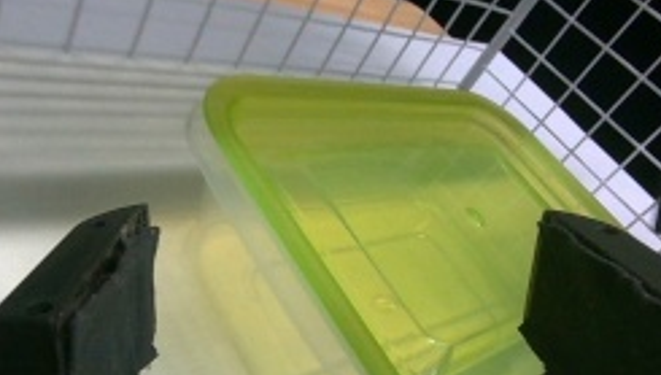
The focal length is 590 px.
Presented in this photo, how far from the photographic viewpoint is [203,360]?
0.485 feet

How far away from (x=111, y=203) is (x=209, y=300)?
42mm

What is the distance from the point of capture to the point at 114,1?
0.239 metres

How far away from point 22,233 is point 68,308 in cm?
10.2

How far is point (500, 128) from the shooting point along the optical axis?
0.748ft

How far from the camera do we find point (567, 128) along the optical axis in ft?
1.600

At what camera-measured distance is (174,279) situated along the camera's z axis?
0.161 m

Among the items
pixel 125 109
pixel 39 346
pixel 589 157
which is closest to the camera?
pixel 39 346

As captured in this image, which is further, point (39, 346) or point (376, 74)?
point (376, 74)

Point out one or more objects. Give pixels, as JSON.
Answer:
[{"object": "container", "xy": [365, 271]}]

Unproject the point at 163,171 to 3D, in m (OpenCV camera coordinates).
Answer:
(-0.055, -0.005, 0.191)

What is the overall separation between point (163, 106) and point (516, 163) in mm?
135

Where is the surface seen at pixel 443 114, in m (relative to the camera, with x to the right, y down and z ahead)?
(0.040, -0.026, 0.215)

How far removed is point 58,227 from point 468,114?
0.483 feet

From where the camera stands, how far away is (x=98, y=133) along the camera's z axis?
18.7cm

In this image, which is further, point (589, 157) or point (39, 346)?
point (589, 157)

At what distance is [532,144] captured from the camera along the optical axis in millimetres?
226

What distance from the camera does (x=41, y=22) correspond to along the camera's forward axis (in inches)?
8.22
